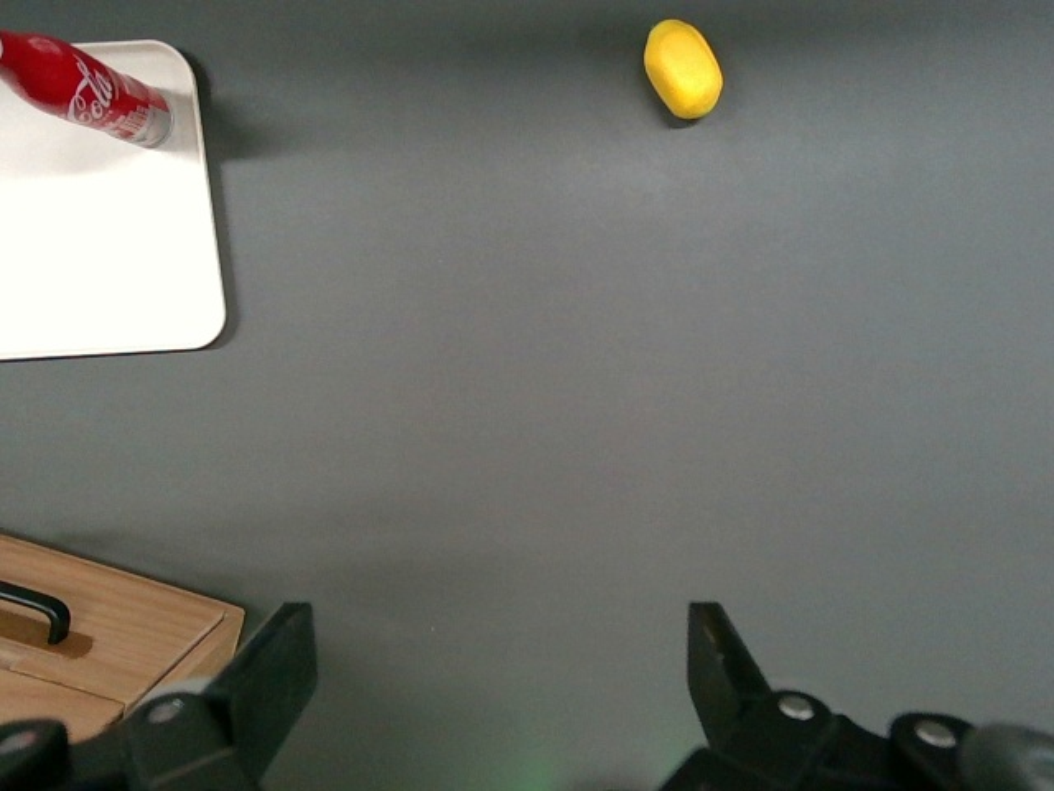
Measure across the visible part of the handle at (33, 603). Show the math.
Physical size: about 5.7 cm
Endpoints: (14, 585), (66, 633)
Size in pixels = sqrt((66 - 14)^2 + (633 - 585)^2) = 71 px
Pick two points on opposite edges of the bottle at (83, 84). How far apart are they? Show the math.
Physical size: about 5.0 cm
Endpoints: (69, 121), (94, 58)
Size in pixels = sqrt((94 - 69)^2 + (121 - 58)^2) = 68 px
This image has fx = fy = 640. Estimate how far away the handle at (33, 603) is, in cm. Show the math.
Depth = focal length * physical size / size in pixels = 640 * 5.7 / 71 = 51.4 cm
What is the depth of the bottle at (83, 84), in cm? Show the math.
Depth = focal length * physical size / size in pixels = 640 * 5.0 / 68 = 47.1 cm
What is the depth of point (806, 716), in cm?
9.2
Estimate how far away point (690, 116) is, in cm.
56.2
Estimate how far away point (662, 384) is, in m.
0.617
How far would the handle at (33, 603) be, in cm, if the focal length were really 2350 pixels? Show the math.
Depth = focal length * physical size / size in pixels = 2350 * 5.7 / 71 = 188.7 cm
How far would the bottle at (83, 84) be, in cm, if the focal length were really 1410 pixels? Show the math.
Depth = focal length * physical size / size in pixels = 1410 * 5.0 / 68 = 103.7 cm
